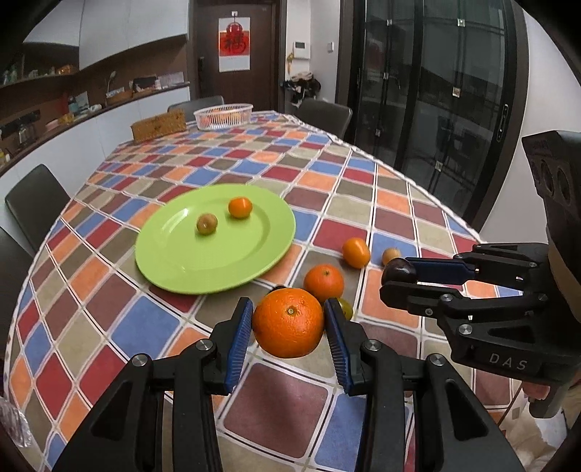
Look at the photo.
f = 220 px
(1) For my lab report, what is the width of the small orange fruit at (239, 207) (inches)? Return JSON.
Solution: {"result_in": 1.4}
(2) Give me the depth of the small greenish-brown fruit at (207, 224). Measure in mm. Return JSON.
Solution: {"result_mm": 278}
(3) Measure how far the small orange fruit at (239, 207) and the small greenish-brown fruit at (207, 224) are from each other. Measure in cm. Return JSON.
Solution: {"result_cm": 5.2}
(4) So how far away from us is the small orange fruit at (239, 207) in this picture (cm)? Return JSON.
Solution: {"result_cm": 30.2}
